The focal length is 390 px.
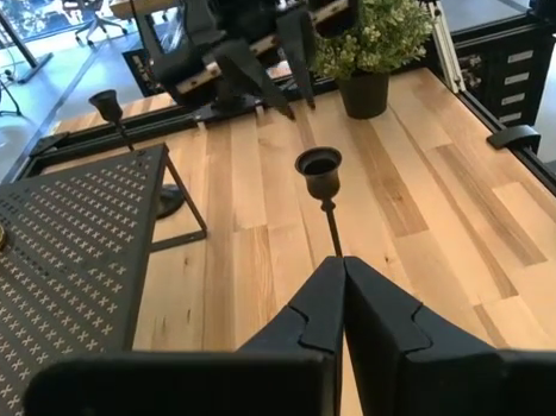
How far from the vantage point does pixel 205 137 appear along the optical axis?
716 mm

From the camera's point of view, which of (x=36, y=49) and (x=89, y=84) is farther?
(x=36, y=49)

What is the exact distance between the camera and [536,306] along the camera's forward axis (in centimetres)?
32.8

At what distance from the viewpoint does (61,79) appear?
3896mm

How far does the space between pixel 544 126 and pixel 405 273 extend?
6.800 ft

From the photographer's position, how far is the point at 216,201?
1.858 ft

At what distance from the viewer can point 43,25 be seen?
421.6 centimetres

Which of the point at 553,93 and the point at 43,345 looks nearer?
the point at 43,345

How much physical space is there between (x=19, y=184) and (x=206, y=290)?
0.747 ft

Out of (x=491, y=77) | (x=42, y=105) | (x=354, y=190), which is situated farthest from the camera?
(x=42, y=105)

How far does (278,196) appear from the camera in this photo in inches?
21.17

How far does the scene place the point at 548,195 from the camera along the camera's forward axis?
0.414m

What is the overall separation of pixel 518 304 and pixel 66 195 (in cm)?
44.3

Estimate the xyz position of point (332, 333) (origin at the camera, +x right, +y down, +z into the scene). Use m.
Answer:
(0.009, 0.021, 0.063)

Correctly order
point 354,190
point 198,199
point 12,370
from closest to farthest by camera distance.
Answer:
1. point 12,370
2. point 354,190
3. point 198,199

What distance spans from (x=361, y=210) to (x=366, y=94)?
22.0cm

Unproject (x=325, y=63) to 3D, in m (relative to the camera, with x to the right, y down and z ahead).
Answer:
(0.066, -0.197, 0.521)

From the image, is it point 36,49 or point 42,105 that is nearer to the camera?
point 42,105

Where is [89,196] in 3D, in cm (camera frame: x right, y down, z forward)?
(-17.9, -1.1, 38.2)

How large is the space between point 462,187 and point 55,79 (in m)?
4.445

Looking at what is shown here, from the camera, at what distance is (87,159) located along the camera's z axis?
0.748 metres

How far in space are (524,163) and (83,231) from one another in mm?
499

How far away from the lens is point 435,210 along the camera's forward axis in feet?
1.456
